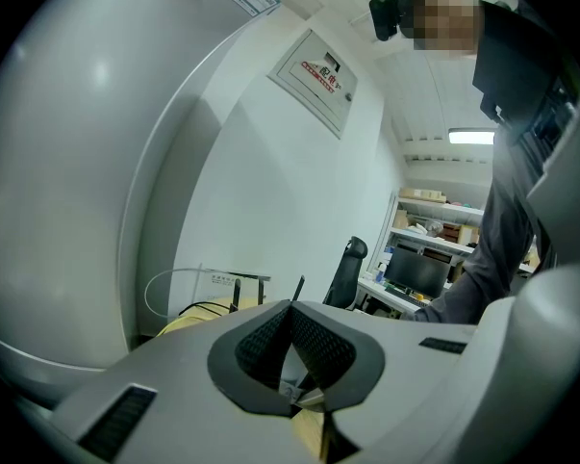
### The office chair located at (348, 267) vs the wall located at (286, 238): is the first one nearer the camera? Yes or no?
no

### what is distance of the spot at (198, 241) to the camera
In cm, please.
Approximately 46.4 centimeters.

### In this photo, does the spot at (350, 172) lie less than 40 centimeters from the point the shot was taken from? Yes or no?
no

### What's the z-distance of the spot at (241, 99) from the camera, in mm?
I'd estimate 400 millimeters.

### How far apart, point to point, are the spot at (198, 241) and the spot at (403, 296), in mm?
Roughly 1727 millimeters.

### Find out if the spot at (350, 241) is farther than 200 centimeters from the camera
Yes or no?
no

